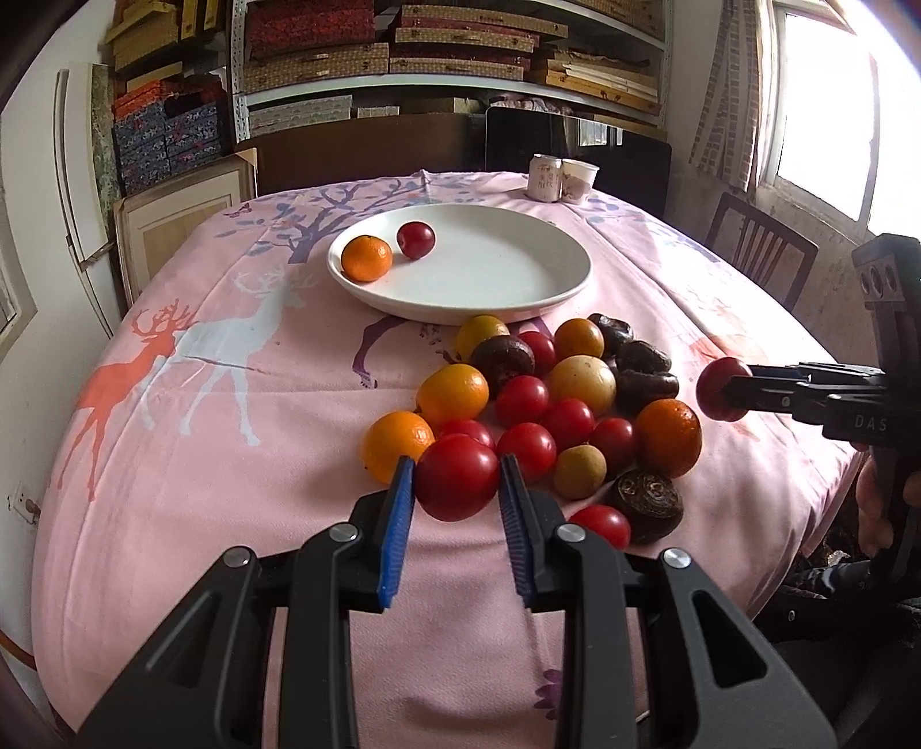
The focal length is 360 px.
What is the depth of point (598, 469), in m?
0.163
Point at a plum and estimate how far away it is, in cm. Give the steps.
Position in the image: (416, 239)
Edges: (399, 247), (433, 230)
Span in the image = √((433 - 399)² + (247 - 230)²) = 38 px
True span ≈ 3.9 cm
Distance = focal length × true span / span in the image = 360 × 3.9 / 38 = 36.9 cm
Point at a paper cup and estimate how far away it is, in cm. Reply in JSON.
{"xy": [579, 180], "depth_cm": 57.4}
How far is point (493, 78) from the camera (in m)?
1.022
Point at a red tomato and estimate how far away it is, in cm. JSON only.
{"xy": [458, 490], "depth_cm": 11.2}
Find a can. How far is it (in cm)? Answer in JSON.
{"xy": [545, 177], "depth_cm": 57.5}
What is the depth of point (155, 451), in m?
0.162
